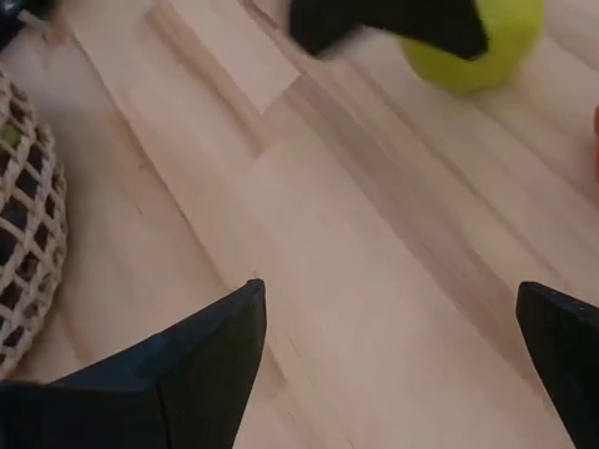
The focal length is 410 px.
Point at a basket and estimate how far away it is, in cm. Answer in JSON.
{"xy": [15, 185], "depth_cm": 28.2}
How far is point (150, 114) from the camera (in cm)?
33.6
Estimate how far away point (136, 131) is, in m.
0.34
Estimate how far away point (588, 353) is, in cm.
7.9
